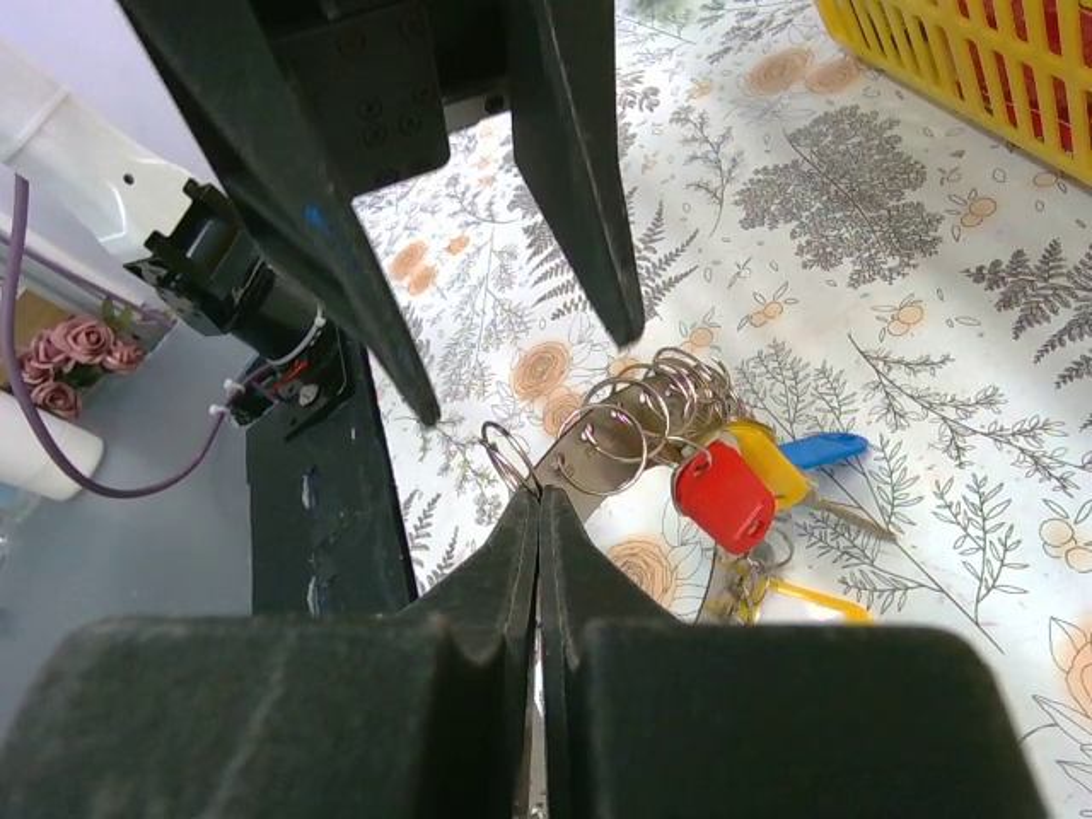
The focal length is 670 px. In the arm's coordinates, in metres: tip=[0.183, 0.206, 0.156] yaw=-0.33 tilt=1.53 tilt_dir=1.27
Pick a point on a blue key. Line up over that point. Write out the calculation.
Blue key: at (828, 447)
Spot straight below the gripper: (748, 670)
Error right in the image: about 0.051 m
Error up in the image: about 0.068 m
Image right, in the arm's axes = (cos(yaw), sin(yaw)) = (cos(-0.33), sin(-0.33)) = (0.946, -0.324)
Image up, in the arm's axes = (-sin(yaw), cos(yaw)) = (0.324, 0.946)
Move = error right * image right + error up * image up = 0.051 * (0.946, -0.324) + 0.068 * (0.324, 0.946) = (0.070, 0.048) m
Target = tip + move = (0.183, 0.206) + (0.070, 0.048) = (0.253, 0.254) m
Length of the move = sqrt(0.070^2 + 0.048^2) = 0.085 m
Lined up before moving (within 0.02 m)? 0.085 >= 0.02, so no
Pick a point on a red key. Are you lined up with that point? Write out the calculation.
Red key: at (722, 495)
Spot straight below the gripper: (748, 670)
Error right in the image: about 0.028 m, after correcting for the viewing angle (in raw pixels, the point is left of the landing spot)
Error up in the image: about 0.017 m
Image right, in the arm's axes = (cos(yaw), sin(yaw)) = (cos(-0.33), sin(-0.33)) = (0.946, -0.324)
Image up, in the arm's axes = (-sin(yaw), cos(yaw)) = (0.324, 0.946)
Move = error right * image right + error up * image up = 0.028 * (0.946, -0.324) + 0.017 * (0.324, 0.946) = (0.032, 0.007) m
Target = tip + move = (0.183, 0.206) + (0.032, 0.007) = (0.215, 0.213) m
Length of the move = sqrt(0.032^2 + 0.007^2) = 0.033 m
Lined up (within 0.02 m)? 0.033 >= 0.02, so no
